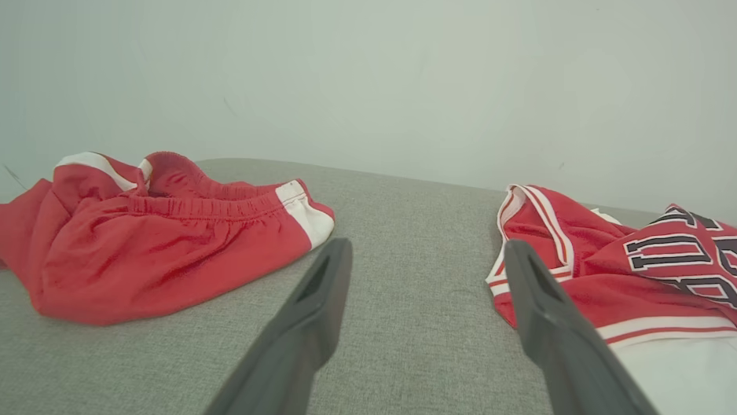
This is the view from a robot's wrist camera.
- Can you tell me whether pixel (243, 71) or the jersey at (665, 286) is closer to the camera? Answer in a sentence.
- The jersey at (665, 286) is nearer the lens.
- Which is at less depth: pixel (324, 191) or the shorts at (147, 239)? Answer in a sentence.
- It's the shorts at (147, 239).
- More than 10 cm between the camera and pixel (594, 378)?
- No.
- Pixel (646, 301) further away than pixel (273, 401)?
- Yes.
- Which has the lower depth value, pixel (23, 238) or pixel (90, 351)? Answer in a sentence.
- Pixel (90, 351) is closest.
